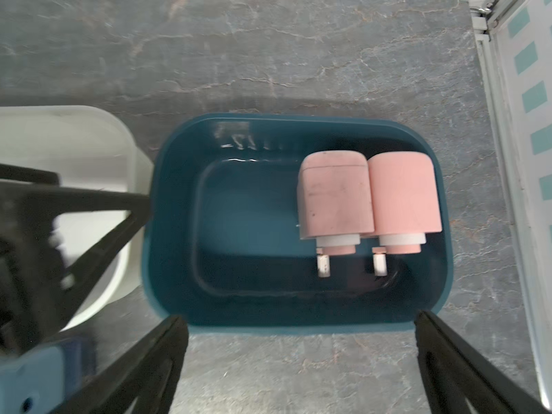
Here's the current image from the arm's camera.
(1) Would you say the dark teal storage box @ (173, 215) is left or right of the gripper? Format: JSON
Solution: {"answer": "left"}
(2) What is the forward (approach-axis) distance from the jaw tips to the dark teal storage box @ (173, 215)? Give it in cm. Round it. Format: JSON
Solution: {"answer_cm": 13}
